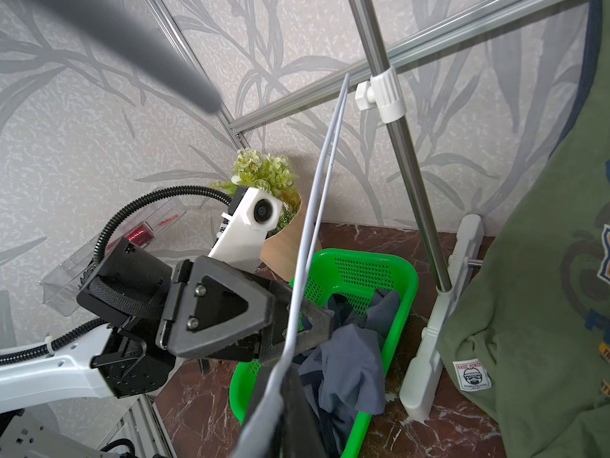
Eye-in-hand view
* **pixel x=475, y=314 depth:** 44.1 cm
* **less depth (pixel x=47, y=299 vs pixel x=507, y=331):** pixel x=507, y=331
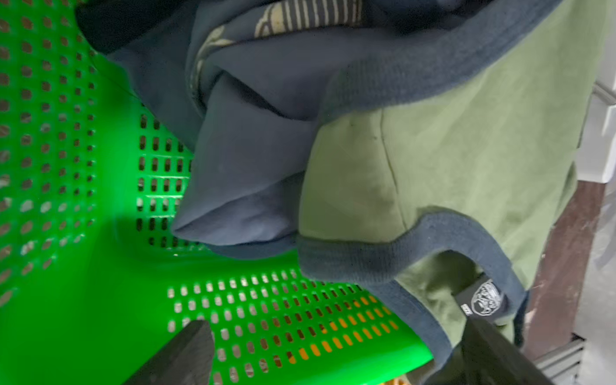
* **pixel x=163, y=64 depth:** 15.2 cm
* **less depth (pixel x=184, y=4 vs pixel x=267, y=51):** pixel x=267, y=51
